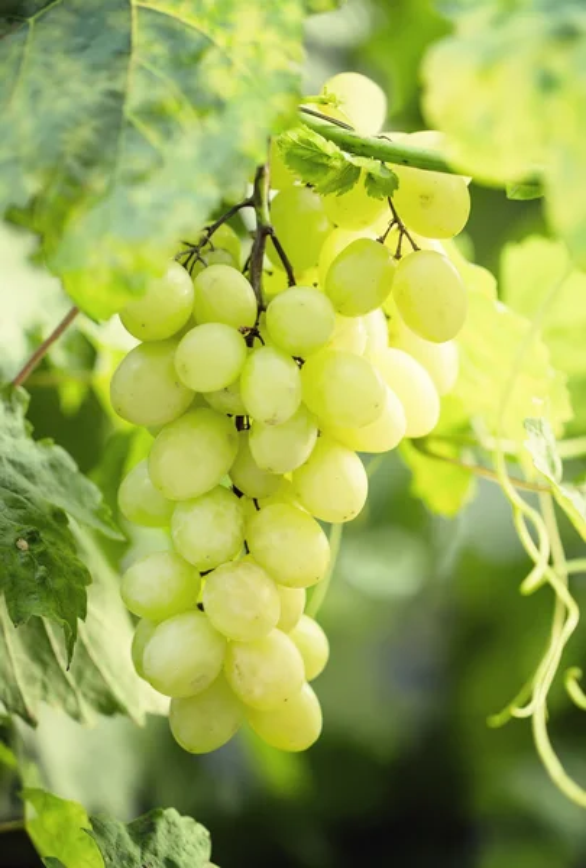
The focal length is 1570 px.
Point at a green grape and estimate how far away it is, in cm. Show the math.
Location: (430, 295)
Opposite edges: (415, 250), (446, 340)
Size in pixels = √((446 - 415)² + (340 - 250)²) = 95 px
Physical size ≈ 2.4 cm
Distance = focal length · physical size / size in pixels = 1570 · 2.4 / 95 = 39.7 cm
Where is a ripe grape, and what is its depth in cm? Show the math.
Location: (149, 385)
Opposite edges: (145, 424), (154, 342)
Size in pixels = √((154 - 145)² + (424 - 342)²) = 82 px
Physical size ≈ 2.1 cm
Distance = focal length · physical size / size in pixels = 1570 · 2.1 / 82 = 40.2 cm
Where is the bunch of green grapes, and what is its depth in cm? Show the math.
Location: (274, 433)
Opposite edges: (181, 739), (378, 91)
Size in pixels = √((378 - 181)² + (739 - 91)²) = 677 px
Physical size ≈ 17.7 cm
Distance = focal length · physical size / size in pixels = 1570 · 17.7 / 677 = 41.0 cm
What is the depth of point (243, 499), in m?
0.426
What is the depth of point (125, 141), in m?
0.341
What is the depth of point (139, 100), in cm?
34.7
